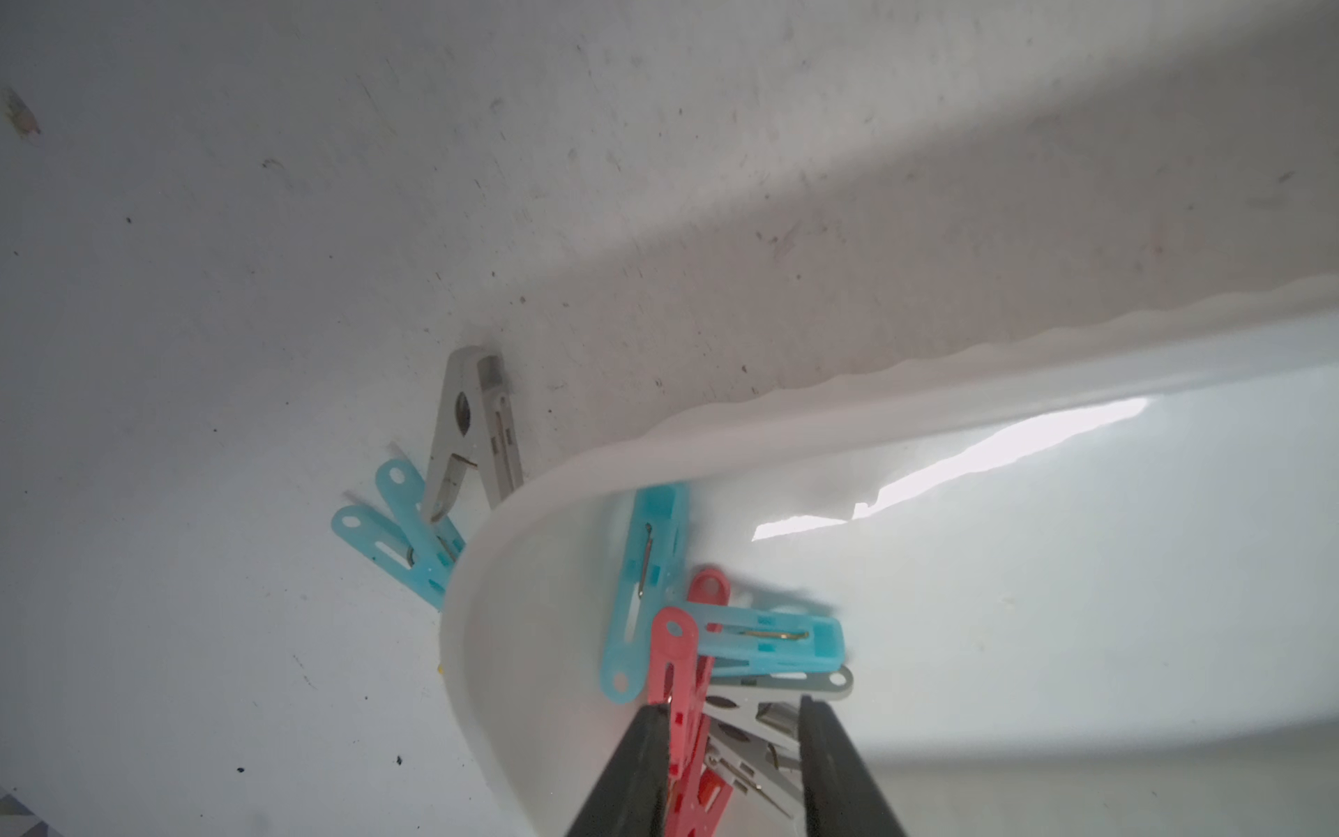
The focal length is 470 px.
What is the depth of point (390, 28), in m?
0.113
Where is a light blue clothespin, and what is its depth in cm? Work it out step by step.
Position in the image: (657, 530)
Edge pixels: (617, 586), (678, 599)
Apparent span = sqrt((678 - 617)^2 + (599 - 586)^2) = 62 px
Real span ≈ 1.8 cm
Distance = focal length * real span / apparent span = 470 * 1.8 / 62 = 13.6 cm
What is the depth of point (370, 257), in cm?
13.2
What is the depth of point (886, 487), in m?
0.133
